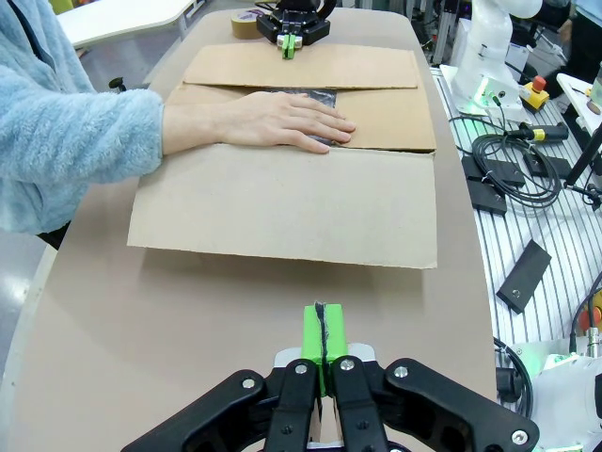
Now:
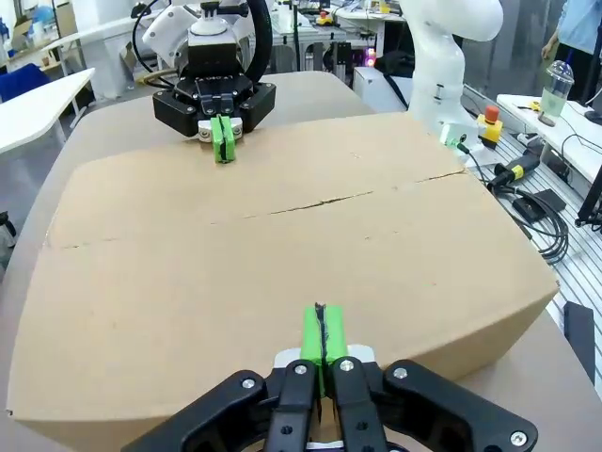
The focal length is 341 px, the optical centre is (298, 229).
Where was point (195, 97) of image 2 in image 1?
[280, 21]
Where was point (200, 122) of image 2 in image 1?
[278, 36]
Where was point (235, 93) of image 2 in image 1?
[304, 23]
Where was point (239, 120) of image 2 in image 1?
[301, 38]
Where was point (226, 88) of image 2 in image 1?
[299, 19]
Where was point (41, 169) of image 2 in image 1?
[153, 48]
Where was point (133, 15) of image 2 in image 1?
out of view
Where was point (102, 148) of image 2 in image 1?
[219, 39]
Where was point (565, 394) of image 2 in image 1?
[455, 253]
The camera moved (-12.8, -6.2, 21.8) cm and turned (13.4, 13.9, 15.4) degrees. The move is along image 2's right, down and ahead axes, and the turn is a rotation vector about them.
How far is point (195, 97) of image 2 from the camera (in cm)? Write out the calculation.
Match in image 1: (280, 21)
Lens distortion: too large to triangulate
Estimated depth ≈ 30.2 cm
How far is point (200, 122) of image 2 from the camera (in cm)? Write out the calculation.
Match in image 1: (278, 36)
Lens distortion: too large to triangulate
Estimated depth ≈ 28.7 cm
